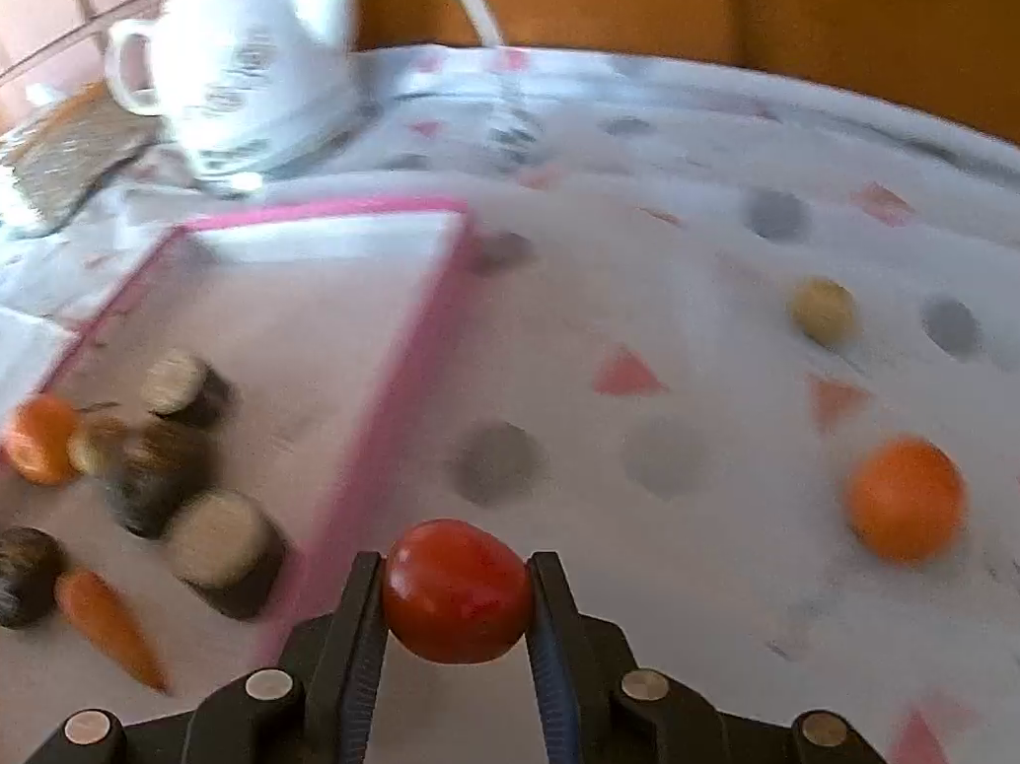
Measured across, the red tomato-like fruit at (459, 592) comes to 2.7 centimeters.
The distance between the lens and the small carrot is 17.5 centimeters.
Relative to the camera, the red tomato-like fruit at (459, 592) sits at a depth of 10.2 centimeters.
